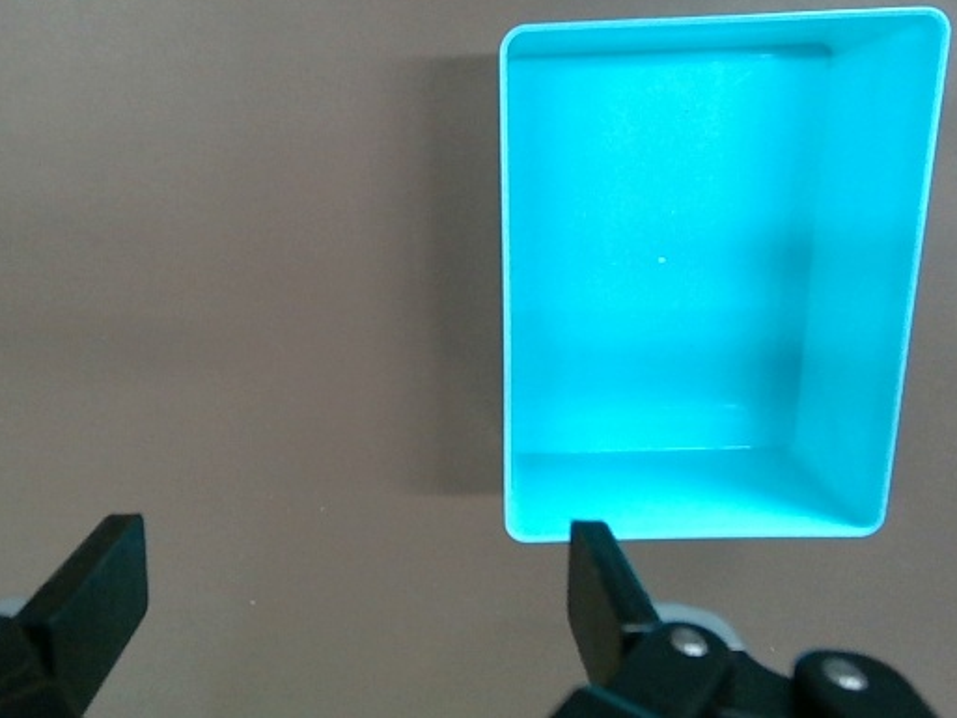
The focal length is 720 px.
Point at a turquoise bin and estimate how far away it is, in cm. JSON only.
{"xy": [715, 178], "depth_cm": 50.2}
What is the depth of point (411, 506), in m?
0.576
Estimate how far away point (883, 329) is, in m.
0.436
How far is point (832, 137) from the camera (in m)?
0.483
